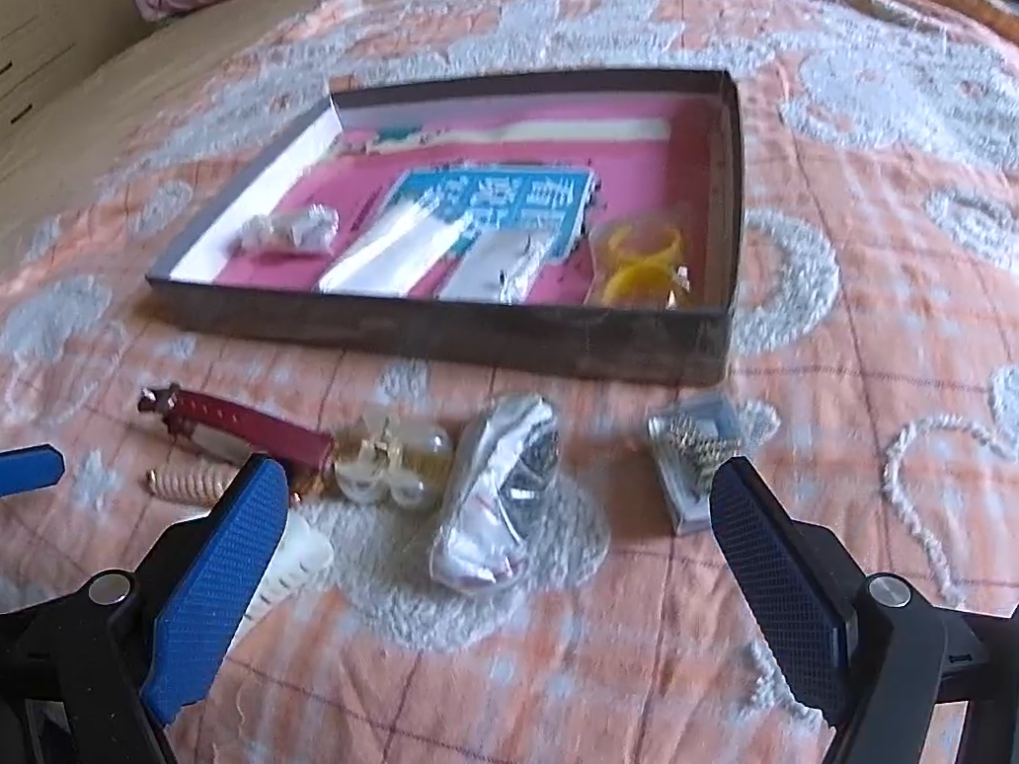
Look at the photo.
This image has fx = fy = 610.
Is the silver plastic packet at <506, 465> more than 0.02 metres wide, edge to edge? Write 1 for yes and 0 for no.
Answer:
1
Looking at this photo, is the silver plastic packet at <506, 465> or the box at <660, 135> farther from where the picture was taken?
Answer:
the box
